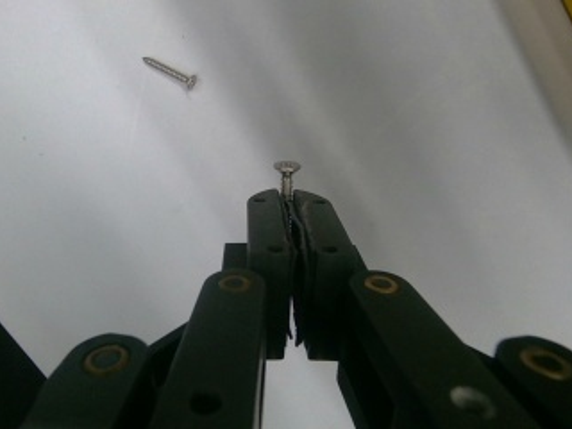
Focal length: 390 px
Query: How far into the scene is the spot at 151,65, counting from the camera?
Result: About 16.3 centimeters.
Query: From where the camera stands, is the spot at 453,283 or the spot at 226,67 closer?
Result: The spot at 226,67.
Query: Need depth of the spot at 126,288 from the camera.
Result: About 17.7 centimeters.
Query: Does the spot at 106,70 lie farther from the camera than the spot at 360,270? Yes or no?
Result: Yes.
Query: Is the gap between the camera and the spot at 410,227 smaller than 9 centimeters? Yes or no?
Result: No.
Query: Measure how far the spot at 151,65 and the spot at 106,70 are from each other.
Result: About 2.0 centimeters.
